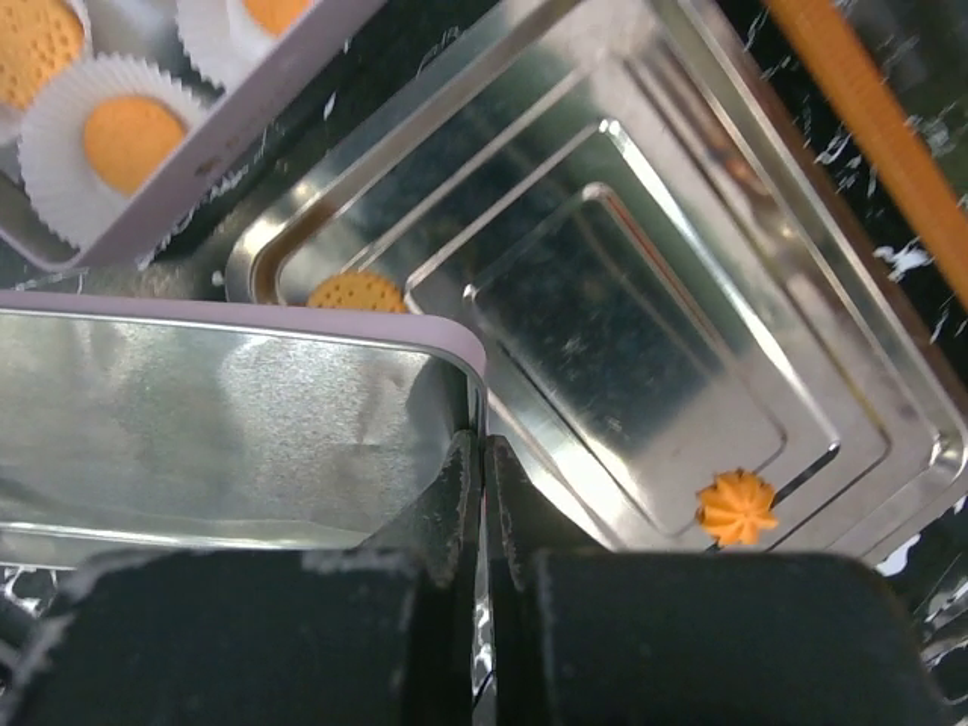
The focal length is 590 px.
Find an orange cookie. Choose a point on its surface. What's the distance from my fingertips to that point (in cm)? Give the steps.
Where the fingertips would meet: at (482, 446), depth ≈ 14.9 cm
Orange cookie: at (132, 132), depth ≈ 25.2 cm
Forward = object depth - fingertip depth = 25.2 - 14.9 = 10.3 cm
Right of the fingertips ≈ -15.2 cm
Down from the fingertips ≈ -12.1 cm
Total distance = sqrt(forward^2 + right^2 + down^2) = sqrt(10.3^2 + (-15.2)^2 + (-12.1)^2) = 22.0 cm
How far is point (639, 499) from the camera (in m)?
0.319
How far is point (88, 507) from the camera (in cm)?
18.9
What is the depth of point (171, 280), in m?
0.278
